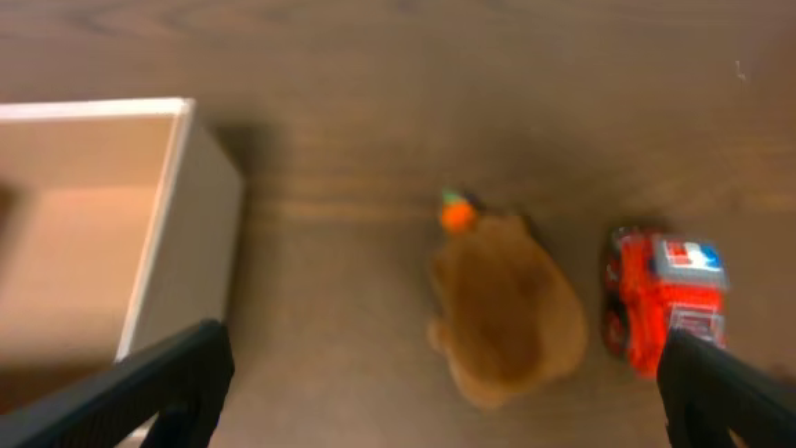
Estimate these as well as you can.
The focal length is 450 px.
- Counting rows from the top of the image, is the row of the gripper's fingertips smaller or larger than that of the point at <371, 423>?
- smaller
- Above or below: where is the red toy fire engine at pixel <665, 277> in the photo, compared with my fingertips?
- above
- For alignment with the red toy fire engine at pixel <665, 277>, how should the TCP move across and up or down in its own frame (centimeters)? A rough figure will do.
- right by 13 cm, then down by 8 cm
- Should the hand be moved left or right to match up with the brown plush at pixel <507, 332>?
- right
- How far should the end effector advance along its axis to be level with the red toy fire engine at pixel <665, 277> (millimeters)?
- 151 mm
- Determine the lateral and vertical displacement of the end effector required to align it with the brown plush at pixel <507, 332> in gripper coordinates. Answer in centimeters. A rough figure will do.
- right by 4 cm, then down by 11 cm
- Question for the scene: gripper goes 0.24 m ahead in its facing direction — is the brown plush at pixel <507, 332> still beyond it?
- no
